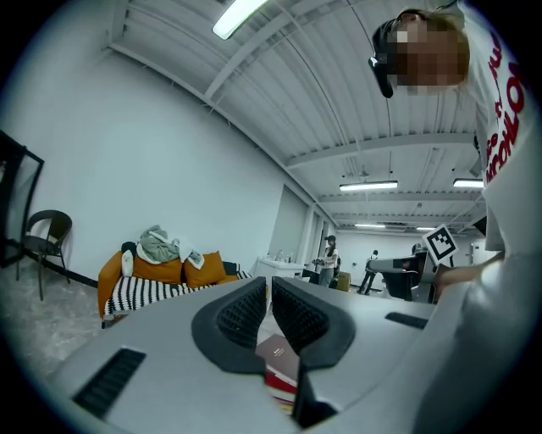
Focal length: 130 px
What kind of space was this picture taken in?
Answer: A large white indoor room
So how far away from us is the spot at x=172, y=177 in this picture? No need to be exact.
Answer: 1.3 m
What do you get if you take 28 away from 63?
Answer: Taking 28 away from 63 leaves 35.
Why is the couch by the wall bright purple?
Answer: The couch isn't purple; it's an orange-brown color.
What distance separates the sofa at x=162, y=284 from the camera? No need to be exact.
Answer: 1.0 m
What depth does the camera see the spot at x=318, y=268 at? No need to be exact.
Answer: 4.7 m
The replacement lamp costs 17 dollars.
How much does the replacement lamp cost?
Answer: 17 dollars
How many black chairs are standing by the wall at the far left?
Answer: There is one black chair at the far left.
